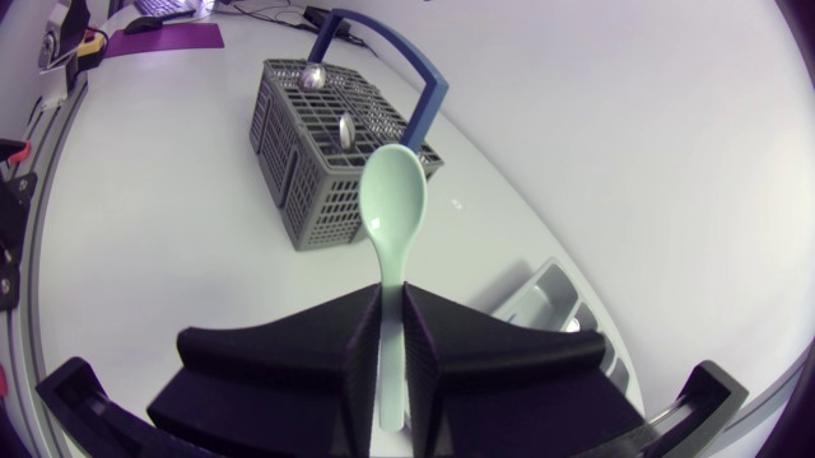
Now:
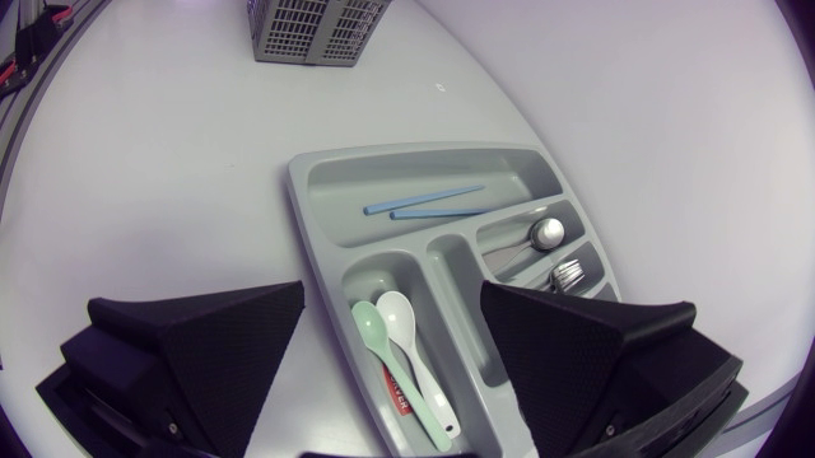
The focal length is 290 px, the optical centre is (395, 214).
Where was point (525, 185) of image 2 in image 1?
[544, 292]
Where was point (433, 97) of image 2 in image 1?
[458, 226]
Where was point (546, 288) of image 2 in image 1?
hidden
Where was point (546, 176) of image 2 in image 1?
[565, 284]
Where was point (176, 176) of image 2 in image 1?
hidden
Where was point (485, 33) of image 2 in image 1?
[477, 114]
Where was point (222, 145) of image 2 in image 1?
hidden
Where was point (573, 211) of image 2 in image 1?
[589, 311]
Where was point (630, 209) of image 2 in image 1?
[628, 272]
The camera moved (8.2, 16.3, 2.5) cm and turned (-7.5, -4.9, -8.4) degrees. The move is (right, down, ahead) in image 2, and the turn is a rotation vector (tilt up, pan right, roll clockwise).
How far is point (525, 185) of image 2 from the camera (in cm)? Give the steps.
Same point in image 1: (544, 292)
Lens distortion: too large to triangulate
Estimated depth ≈ 40.8 cm
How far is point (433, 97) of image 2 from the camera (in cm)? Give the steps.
Same point in image 1: (458, 226)
Lens distortion: too large to triangulate
Estimated depth ≈ 42.9 cm
